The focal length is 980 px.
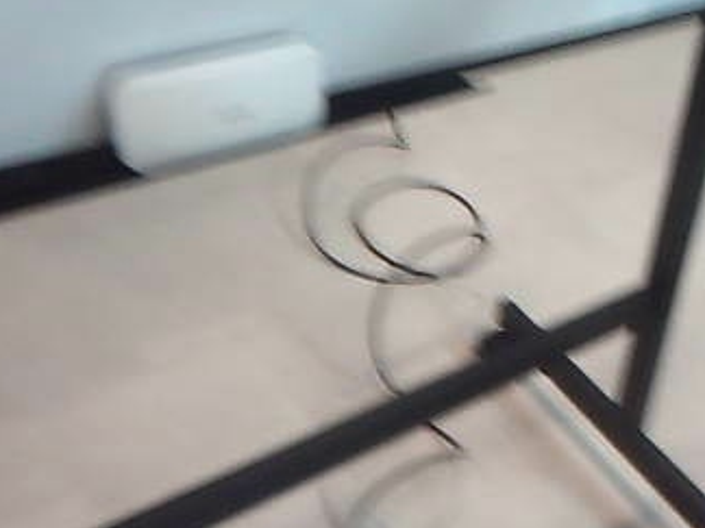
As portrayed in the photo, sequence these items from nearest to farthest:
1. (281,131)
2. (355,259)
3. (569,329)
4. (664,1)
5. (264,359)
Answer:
(281,131) → (664,1) → (569,329) → (264,359) → (355,259)

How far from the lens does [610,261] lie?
1610mm

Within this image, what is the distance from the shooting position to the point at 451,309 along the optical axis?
1.522m

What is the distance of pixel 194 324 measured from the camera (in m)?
1.501

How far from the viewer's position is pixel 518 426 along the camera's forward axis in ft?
4.412

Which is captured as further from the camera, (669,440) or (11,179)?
(669,440)

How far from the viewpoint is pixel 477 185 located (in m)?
1.775

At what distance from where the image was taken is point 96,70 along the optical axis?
0.588m

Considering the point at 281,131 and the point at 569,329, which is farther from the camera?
the point at 569,329

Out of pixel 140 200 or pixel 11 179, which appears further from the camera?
pixel 140 200

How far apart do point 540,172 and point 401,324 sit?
48.9cm

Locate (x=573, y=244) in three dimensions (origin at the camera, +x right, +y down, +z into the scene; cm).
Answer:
(37.3, -3.1, 164.6)

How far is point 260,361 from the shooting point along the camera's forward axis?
1445 millimetres

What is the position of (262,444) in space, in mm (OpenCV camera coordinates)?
(-113, 232, 1331)

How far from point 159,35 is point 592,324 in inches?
23.29

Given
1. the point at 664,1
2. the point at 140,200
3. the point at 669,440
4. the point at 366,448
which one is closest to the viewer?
the point at 664,1

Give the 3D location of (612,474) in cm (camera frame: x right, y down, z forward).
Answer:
(33.8, 27.6, 128.0)

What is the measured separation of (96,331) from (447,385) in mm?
712

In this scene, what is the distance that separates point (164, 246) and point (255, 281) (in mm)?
172

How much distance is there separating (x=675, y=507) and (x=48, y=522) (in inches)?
28.83

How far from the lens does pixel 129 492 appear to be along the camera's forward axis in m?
1.283

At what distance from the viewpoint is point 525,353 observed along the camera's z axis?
0.973 meters

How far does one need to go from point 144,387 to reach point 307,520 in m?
0.315
